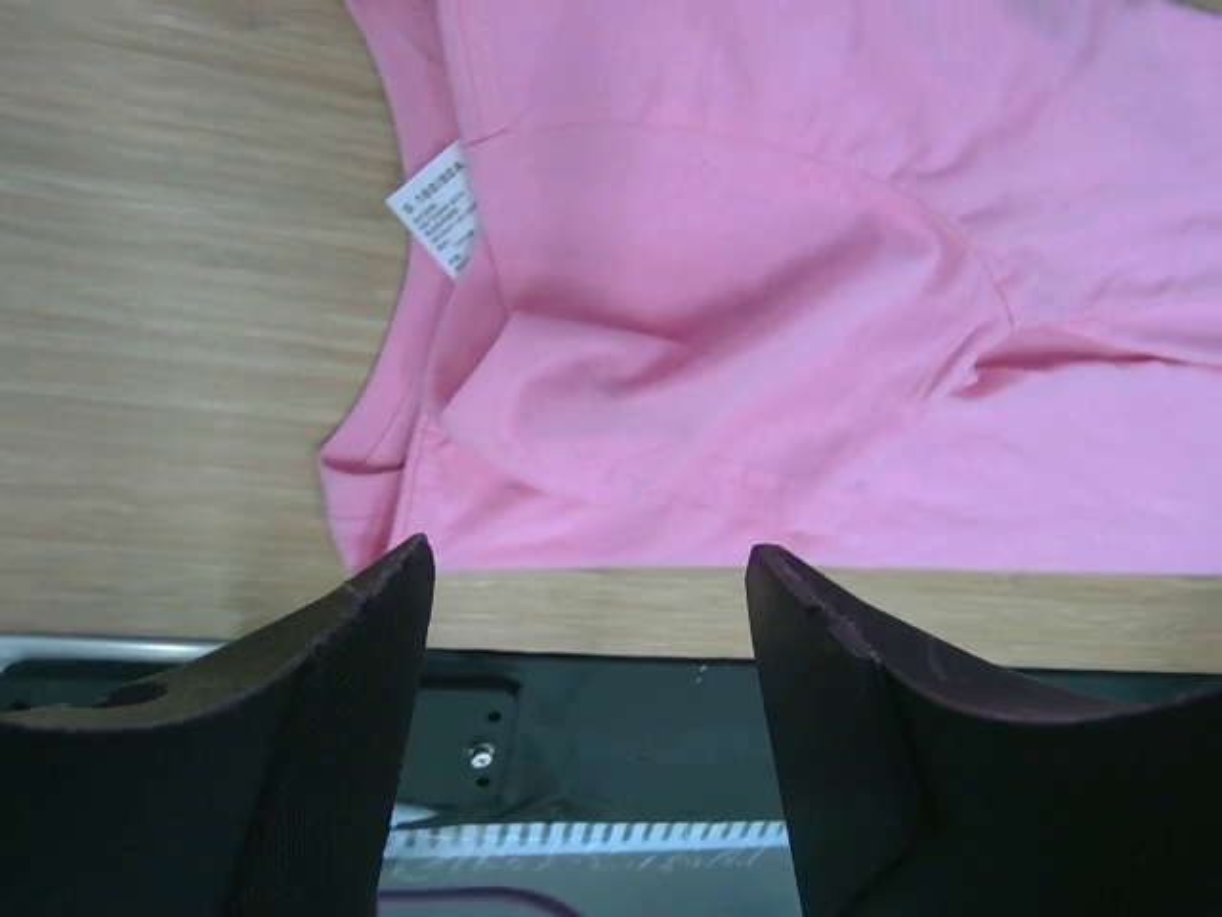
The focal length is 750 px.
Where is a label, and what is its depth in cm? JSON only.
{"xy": [434, 205], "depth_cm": 23.8}
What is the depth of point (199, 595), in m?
0.29
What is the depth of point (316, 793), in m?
0.09
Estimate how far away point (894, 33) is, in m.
0.24
